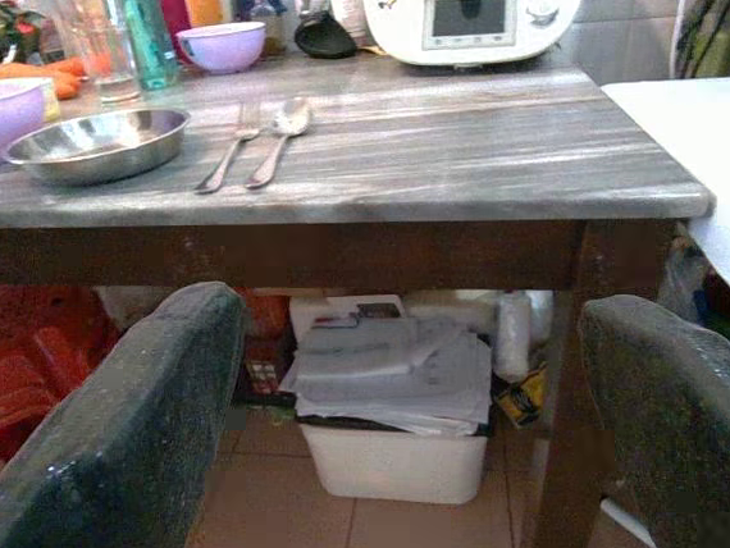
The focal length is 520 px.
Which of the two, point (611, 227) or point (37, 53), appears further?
point (37, 53)

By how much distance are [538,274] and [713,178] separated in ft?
0.424

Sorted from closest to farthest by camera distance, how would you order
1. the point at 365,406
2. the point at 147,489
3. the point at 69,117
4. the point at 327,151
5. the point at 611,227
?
1. the point at 147,489
2. the point at 611,227
3. the point at 327,151
4. the point at 69,117
5. the point at 365,406

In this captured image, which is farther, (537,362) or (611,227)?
(537,362)

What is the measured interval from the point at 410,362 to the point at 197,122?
19.52 inches

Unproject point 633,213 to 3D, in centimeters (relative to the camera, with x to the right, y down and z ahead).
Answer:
(17.1, -3.9, 33.1)

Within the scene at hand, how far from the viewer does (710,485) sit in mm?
64

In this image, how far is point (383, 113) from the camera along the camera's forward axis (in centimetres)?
54.6

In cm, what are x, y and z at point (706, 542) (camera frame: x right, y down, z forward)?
(4.3, 3.4, 6.5)

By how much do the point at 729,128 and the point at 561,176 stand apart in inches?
7.39

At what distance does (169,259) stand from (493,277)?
0.841 feet

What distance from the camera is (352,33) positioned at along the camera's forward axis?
887 millimetres

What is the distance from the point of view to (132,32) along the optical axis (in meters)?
0.723

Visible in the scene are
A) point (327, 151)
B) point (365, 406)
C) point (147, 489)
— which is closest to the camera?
point (147, 489)

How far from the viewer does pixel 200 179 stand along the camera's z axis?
426 mm

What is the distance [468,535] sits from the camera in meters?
0.870

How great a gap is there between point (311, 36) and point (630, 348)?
0.890 metres

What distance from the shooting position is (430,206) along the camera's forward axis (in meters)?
0.348

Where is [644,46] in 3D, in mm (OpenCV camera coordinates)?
(481, -390, 893)

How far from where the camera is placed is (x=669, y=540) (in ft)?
0.239

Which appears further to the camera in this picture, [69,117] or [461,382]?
[461,382]

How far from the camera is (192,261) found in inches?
16.50

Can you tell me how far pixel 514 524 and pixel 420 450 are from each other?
0.217 m
